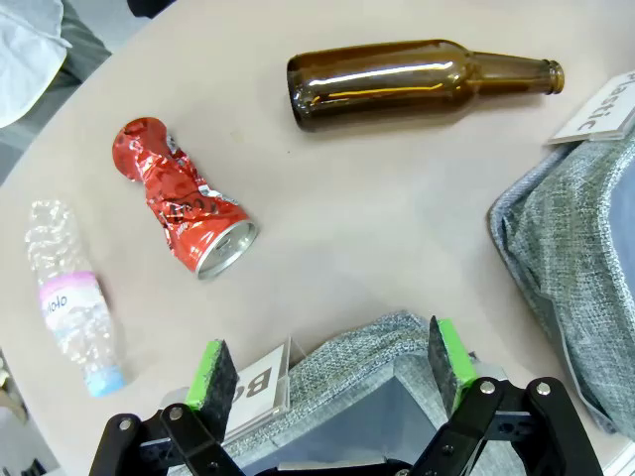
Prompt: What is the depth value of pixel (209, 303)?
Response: 25.4 centimetres

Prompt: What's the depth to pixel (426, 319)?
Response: 23.0 centimetres

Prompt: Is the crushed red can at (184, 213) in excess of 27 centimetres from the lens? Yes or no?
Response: No

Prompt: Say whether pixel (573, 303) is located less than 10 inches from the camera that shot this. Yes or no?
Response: Yes

